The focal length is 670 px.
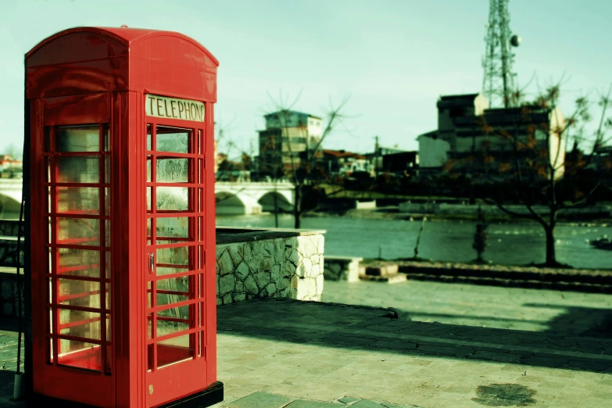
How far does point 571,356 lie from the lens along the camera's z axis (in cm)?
560

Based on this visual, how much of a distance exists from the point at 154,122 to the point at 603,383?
3562mm

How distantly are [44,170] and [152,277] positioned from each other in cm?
85

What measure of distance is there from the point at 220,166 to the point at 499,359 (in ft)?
76.3

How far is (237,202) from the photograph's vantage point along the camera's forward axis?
6038 cm

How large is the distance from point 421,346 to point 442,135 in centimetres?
7508

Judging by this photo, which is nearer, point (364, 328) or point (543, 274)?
point (364, 328)

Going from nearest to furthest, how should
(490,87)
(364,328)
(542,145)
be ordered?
(364,328) < (542,145) < (490,87)

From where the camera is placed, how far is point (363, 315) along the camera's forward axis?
25.0 ft

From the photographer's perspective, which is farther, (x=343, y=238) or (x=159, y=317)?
(x=343, y=238)

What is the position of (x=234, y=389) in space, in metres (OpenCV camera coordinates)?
(-0.48, 1.26, 4.56)

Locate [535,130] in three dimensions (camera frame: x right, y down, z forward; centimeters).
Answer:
(787, -253, 2305)

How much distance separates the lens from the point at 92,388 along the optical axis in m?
3.65

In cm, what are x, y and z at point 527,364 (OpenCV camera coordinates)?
(175, 127, 531)

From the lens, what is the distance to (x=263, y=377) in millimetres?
4879

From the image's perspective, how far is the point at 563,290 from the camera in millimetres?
14953

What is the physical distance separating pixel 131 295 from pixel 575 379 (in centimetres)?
327

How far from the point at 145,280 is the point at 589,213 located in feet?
206

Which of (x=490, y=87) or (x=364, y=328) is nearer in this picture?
(x=364, y=328)

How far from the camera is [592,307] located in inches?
498

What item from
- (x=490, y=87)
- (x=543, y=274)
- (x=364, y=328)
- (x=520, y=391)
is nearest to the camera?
(x=520, y=391)

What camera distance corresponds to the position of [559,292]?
577 inches

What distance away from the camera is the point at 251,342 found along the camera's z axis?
6.14 m
